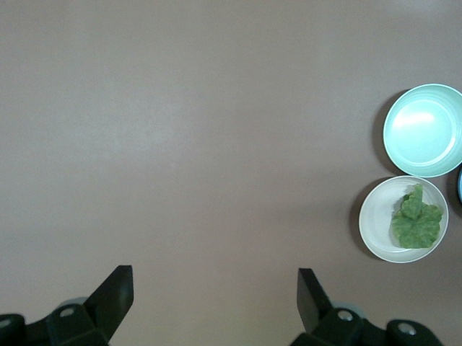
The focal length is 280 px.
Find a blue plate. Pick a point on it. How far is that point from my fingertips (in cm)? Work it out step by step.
Where the fingertips would meet: at (215, 281), depth ~ 16.4 cm
Blue plate: at (422, 127), depth ~ 60.9 cm
Ahead = object depth - fingertip depth = 60.9 - 16.4 = 44.5 cm
Right of the fingertips ~ 42.6 cm
Down from the fingertips ~ -16.8 cm
Straight-line distance = sqrt(ahead**2 + right**2 + down**2) = sqrt(44.5**2 + 42.6**2 + (-16.8)**2) = 63.9 cm
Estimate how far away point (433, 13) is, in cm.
59.0
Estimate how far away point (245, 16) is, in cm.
58.7
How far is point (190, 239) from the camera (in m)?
0.637
